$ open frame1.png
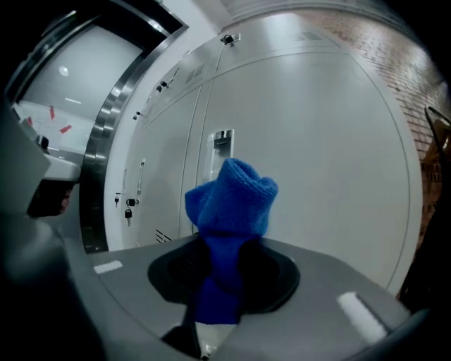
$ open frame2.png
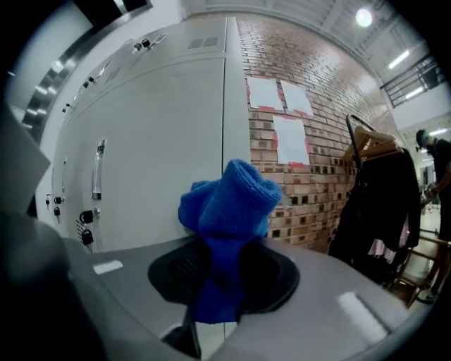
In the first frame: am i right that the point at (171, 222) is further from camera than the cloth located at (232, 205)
Yes
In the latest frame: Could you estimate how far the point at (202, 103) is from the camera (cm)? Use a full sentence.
The distance between the lens and the point at (202, 103) is 12.0 centimetres.
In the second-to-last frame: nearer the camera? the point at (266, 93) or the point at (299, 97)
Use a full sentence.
Looking at the point at (266, 93) and the point at (299, 97), the camera sits closer to the point at (299, 97).
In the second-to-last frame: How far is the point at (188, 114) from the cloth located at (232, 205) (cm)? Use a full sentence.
The vector from the point at (188, 114) to the cloth located at (232, 205) has a length of 20.7 centimetres.
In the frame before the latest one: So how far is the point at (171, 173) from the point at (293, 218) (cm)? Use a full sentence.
The vector from the point at (171, 173) to the point at (293, 218) has a length of 19.6 centimetres.
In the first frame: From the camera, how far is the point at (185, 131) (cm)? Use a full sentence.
The distance between the lens and the point at (185, 131) is 18.2 centimetres.
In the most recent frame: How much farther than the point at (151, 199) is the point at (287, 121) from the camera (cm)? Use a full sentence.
Taking the point at (151, 199) as the reference, the point at (287, 121) is farther away by 44.5 centimetres.
